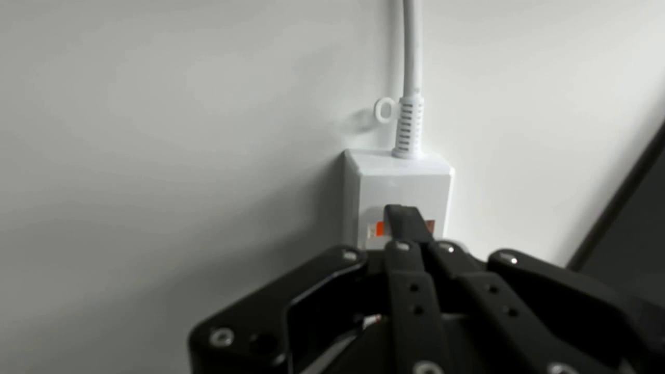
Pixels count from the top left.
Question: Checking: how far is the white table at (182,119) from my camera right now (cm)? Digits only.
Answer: 19.5

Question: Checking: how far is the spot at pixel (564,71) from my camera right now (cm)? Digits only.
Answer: 20.8

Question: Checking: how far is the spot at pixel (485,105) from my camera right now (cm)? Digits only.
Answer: 21.0

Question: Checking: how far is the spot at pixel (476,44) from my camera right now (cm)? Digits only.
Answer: 19.7

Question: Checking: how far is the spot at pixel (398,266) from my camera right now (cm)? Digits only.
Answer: 11.3

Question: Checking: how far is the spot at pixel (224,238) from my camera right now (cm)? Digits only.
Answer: 22.2

